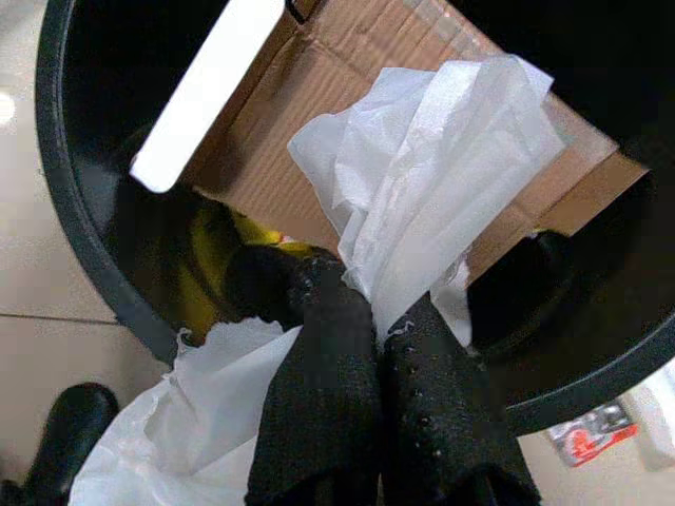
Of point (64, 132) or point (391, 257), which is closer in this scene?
point (391, 257)

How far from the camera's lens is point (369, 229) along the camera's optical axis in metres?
0.088

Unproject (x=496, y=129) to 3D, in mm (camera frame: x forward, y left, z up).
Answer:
(78, -29, 23)

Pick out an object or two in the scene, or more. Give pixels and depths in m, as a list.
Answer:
- crumpled tissue (444, 179): 0.081 m

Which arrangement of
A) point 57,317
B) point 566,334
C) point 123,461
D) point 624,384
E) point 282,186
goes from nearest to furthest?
point 123,461, point 624,384, point 566,334, point 282,186, point 57,317

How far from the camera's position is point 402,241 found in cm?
8.2

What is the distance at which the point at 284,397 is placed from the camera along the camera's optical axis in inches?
2.33

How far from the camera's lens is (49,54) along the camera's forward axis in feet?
0.499

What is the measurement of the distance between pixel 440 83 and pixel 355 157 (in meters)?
0.027

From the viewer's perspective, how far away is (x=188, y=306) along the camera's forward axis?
18.1cm

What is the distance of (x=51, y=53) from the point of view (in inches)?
6.00

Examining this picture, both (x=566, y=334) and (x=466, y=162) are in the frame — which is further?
(x=566, y=334)

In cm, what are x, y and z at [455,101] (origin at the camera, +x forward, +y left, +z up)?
(8.2, -2.3, 2.9)

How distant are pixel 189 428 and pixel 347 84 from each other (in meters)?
0.179

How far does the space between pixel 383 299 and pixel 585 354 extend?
0.386 feet

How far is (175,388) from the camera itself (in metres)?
0.100

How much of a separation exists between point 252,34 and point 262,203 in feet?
0.333

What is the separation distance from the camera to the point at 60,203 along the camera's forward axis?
5.90 inches
